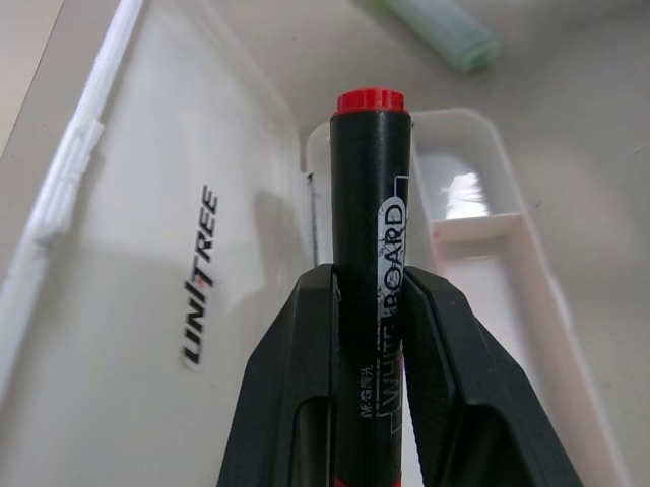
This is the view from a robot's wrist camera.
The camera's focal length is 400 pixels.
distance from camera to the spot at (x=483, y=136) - 7.7 in
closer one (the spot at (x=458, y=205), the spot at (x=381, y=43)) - the spot at (x=458, y=205)
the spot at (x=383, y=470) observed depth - 3.8 in
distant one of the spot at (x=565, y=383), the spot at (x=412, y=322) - the spot at (x=565, y=383)
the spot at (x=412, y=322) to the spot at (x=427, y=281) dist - 0.4 in
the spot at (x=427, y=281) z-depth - 3.4 in
